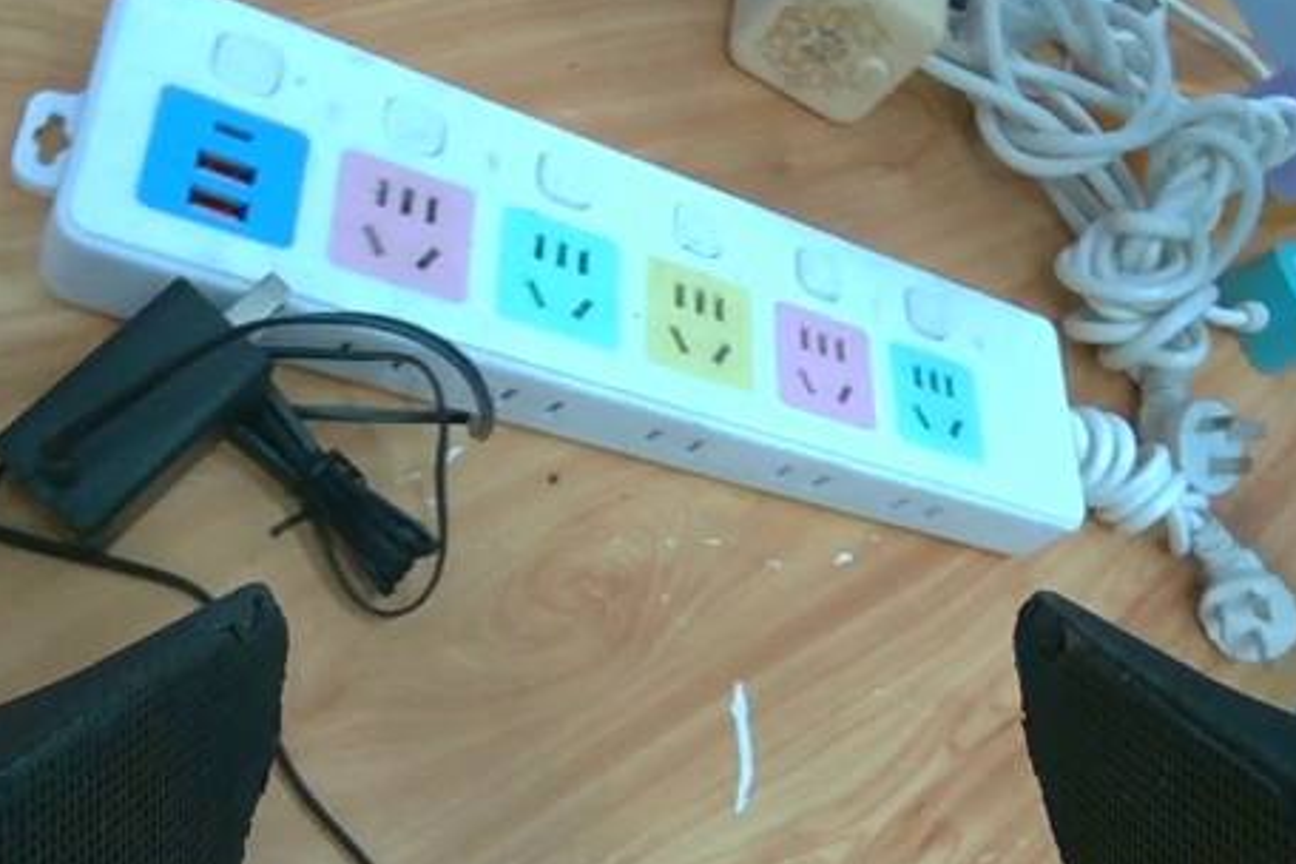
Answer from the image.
(1) How long is the power strip at (689, 333) in reality in cm?
Solution: 31.1 centimeters
(2) In terms of distance to the camera, which is greater: the small black adapter or the power strip at (689, 333)?
Solution: The power strip
